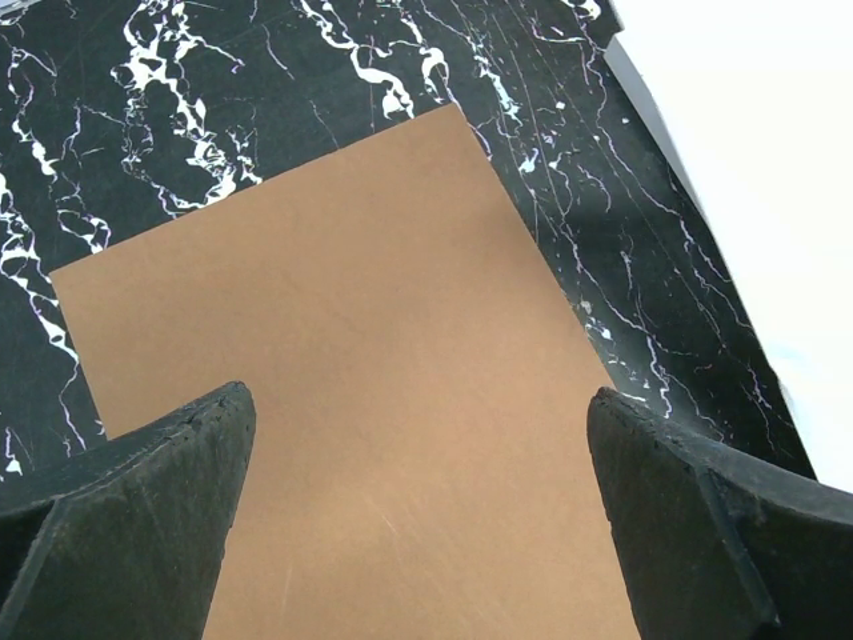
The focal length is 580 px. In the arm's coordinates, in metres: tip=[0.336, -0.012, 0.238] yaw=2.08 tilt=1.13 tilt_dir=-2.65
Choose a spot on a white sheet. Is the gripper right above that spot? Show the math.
White sheet: at (828, 106)
Going straight down, the gripper lands at: (411, 440)
Offset right in the image ≈ 0.308 m
Offset up in the image ≈ 0.245 m
Image right, in the arm's axes = (cos(yaw), sin(yaw)) = (cos(2.08), sin(2.08)) = (-0.487, 0.873)
Image up, in the arm's axes = (-sin(yaw), cos(yaw)) = (-0.873, -0.487)
Move = offset right · image right + offset up · image up = 0.308 · (-0.487, 0.873) + 0.245 · (-0.873, -0.487) = (-0.364, 0.150) m
Goal = tip + move = (0.336, -0.012) + (-0.364, 0.150) = (-0.028, 0.138) m
Distance to move = √((-0.364)² + 0.150²) = 0.394 m
Lined up (within 0.02 m)? 0.394 ≥ 0.02, so no
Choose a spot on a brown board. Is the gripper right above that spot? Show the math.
Brown board: at (349, 290)
Going straight down, the gripper lands at: (411, 440)
Offset right in the image ≈ -0.042 m
Offset up in the image ≈ 0.098 m
Image right, in the arm's axes = (cos(yaw), sin(yaw)) = (cos(2.08), sin(2.08)) = (-0.487, 0.873)
Image up, in the arm's axes = (-sin(yaw), cos(yaw)) = (-0.873, -0.487)
Move = offset right · image right + offset up · image up = -0.042 · (-0.487, 0.873) + 0.098 · (-0.873, -0.487) = (-0.065, -0.084) m
Goal = tip + move = (0.336, -0.012) + (-0.065, -0.084) = (0.271, -0.096) m
Distance to move = √((-0.065)² + (-0.084)²) = 0.106 m
Lined up (within 0.02 m)? 0.106 ≥ 0.02, so no
